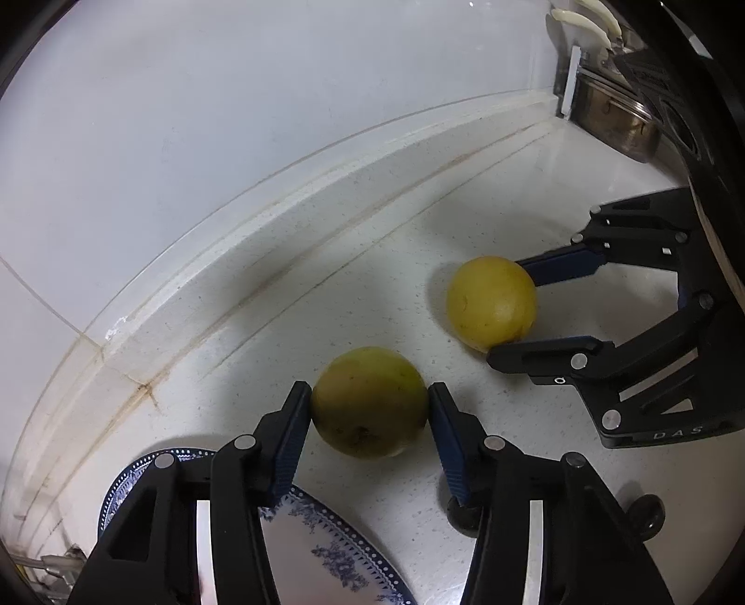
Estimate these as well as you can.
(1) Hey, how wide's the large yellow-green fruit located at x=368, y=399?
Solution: about 4.4 centimetres
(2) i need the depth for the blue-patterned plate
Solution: about 9.2 centimetres
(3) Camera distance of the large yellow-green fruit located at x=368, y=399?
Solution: about 9.7 centimetres
